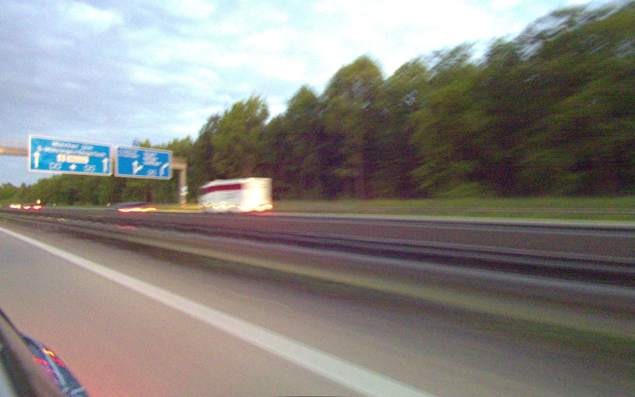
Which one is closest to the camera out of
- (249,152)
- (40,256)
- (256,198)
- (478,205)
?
(40,256)

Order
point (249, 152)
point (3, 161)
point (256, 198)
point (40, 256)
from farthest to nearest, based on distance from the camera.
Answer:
point (249, 152) > point (3, 161) > point (256, 198) > point (40, 256)

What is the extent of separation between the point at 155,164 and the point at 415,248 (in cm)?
5379

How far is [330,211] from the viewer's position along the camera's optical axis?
38.1 metres

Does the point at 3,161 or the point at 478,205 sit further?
the point at 3,161

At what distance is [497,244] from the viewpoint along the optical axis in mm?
3129

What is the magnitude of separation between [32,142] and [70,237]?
36.8 meters

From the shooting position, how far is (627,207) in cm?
2288

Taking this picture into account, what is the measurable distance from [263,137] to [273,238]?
55834mm

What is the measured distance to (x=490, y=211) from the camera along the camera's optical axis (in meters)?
27.0

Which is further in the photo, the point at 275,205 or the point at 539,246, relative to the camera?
the point at 275,205

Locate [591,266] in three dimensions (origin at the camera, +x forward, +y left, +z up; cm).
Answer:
(378, -319, -76)

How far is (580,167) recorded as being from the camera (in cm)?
3739

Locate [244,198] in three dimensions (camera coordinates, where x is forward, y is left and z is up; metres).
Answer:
(36.25, 7.50, -0.10)

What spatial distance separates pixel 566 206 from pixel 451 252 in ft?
88.4

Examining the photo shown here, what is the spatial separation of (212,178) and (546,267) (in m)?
68.8

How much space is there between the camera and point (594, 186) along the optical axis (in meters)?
36.3

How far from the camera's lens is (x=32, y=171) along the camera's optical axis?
134 feet

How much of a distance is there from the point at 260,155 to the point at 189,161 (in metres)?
22.7

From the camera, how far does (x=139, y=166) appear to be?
50.0 meters

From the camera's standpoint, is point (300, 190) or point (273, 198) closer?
point (273, 198)

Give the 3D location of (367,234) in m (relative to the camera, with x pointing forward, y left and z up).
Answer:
(4.07, -0.68, -0.44)

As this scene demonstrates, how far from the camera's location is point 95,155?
45.7 m
